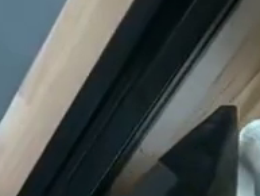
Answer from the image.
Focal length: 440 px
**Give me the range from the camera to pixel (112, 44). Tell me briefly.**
It's 11.8 cm away.

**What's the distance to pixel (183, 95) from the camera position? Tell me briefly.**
Depth: 13.1 cm.

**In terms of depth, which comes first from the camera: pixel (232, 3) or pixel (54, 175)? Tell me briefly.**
Pixel (232, 3) is closer to the camera.

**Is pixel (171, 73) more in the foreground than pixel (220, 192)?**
No.

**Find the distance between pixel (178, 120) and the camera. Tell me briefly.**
I'd say 13.5 cm.

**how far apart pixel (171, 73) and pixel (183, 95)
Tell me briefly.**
It comes to 1.0 cm.

